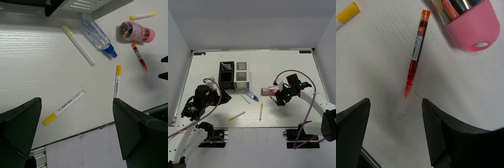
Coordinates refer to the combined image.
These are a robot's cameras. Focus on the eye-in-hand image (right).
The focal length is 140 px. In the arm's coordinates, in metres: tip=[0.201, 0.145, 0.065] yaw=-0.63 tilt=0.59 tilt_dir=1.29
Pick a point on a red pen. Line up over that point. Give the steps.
Red pen: at (414, 59)
Where the gripper would land: (404, 87)
Gap right in the image ≈ 0.013 m
Gap up in the image ≈ 0.039 m
Image right, in the arm's axes = (cos(yaw), sin(yaw)) = (cos(-0.63), sin(-0.63)) = (0.808, -0.589)
Image up, in the arm's axes = (-sin(yaw), cos(yaw)) = (0.589, 0.808)
Move = gap right × image right + gap up × image up = 0.013 × (0.808, -0.589) + 0.039 × (0.589, 0.808) = (0.033, 0.024) m
New position = tip + move = (0.201, 0.145) + (0.033, 0.024) = (0.234, 0.169) m
Distance to move = √(0.033² + 0.024²) = 0.041 m
Lined up before moving (within 0.02 m)? 0.041 ≥ 0.02, so no
